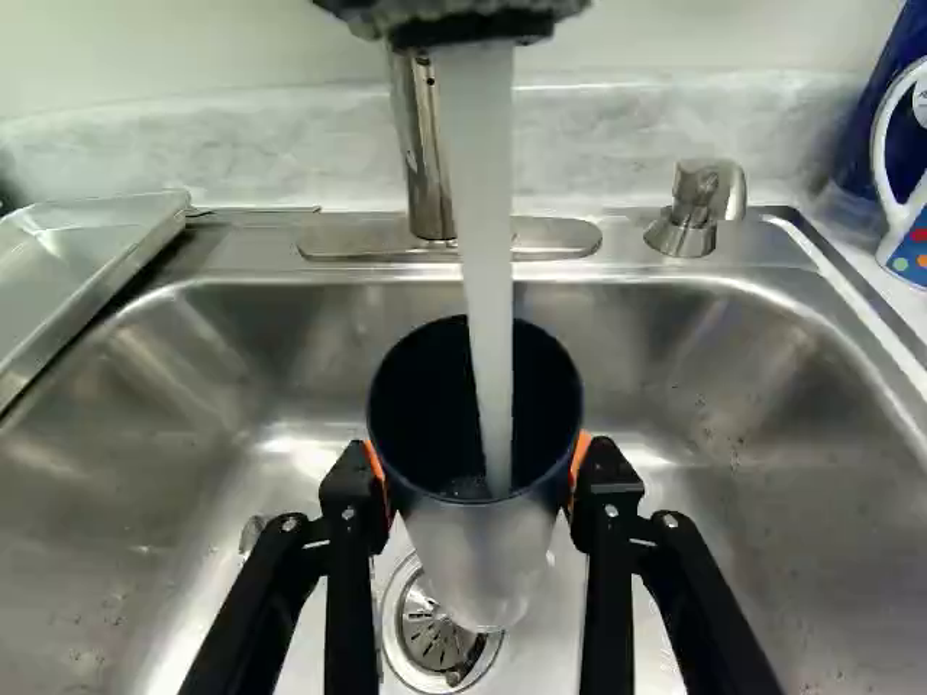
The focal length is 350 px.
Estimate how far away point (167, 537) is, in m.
0.300
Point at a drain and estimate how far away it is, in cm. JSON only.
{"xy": [436, 658], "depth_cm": 29.5}
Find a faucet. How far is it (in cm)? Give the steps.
Location: (700, 199)
Edges: (680, 256), (724, 160)
Span in pixels = sqrt((724 - 680)**2 + (256 - 160)**2) = 106 px
Actual span ~ 7.5 cm
Depth = focal length * actual span / span in pixels = 350 * 7.5 / 106 = 24.8 cm
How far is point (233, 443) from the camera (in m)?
0.368
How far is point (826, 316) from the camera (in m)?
0.225
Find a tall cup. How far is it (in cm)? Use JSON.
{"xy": [481, 543], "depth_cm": 10.8}
